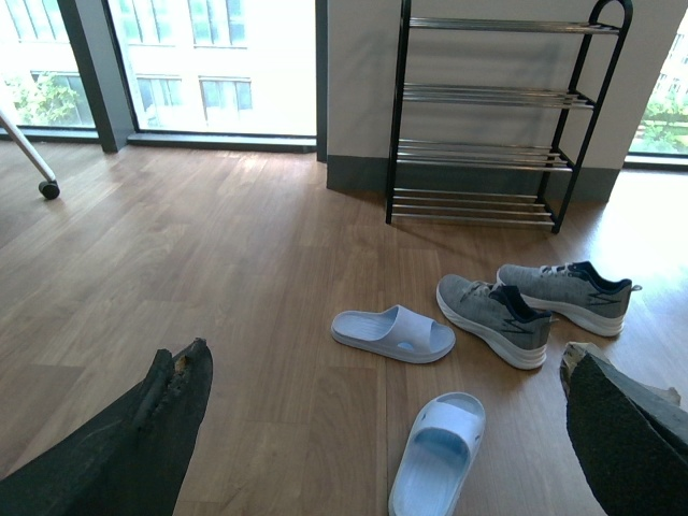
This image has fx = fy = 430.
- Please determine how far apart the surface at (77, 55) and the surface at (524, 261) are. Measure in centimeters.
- 169.4 centimeters
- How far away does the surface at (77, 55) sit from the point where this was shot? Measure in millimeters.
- 1565 millimeters
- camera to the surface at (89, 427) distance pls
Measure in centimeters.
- 7.1 centimeters
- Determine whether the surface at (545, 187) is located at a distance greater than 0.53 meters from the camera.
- Yes
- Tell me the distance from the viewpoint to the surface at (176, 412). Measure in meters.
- 0.082 meters
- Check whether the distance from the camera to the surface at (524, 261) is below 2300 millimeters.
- Yes
